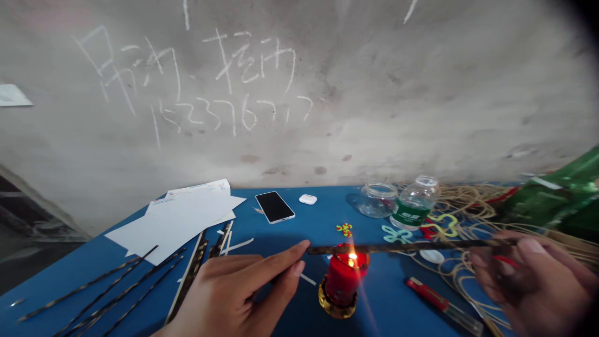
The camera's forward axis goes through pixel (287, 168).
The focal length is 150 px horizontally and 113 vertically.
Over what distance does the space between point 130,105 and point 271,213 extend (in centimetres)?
62.0

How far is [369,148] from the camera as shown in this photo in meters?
0.528

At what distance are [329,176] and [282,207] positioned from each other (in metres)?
0.267

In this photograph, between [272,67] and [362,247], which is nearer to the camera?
[362,247]

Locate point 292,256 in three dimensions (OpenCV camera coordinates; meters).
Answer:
(0.005, 0.116, 0.146)

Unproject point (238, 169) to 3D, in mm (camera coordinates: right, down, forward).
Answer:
(-191, 8, 583)

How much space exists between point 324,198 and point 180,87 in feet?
2.083

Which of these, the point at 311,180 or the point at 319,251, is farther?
the point at 311,180

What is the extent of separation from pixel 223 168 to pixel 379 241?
0.569 meters

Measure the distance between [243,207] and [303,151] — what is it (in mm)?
327

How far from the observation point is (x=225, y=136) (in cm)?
51.3

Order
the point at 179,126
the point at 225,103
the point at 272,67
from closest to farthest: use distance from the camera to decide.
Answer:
the point at 272,67 < the point at 225,103 < the point at 179,126

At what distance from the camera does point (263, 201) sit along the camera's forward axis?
486mm

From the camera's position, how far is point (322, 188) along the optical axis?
0.592 metres

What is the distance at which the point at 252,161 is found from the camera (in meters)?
0.563

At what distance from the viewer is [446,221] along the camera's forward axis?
0.380 m

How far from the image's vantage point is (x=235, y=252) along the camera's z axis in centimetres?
31.8

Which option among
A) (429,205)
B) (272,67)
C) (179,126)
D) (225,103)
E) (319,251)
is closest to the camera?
(319,251)

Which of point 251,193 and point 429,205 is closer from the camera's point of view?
point 429,205

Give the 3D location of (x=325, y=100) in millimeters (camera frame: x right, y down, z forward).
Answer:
(115, -273, 442)

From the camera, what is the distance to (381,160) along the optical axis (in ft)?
1.823

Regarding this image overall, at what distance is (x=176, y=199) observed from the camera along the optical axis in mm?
535

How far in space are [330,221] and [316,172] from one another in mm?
258
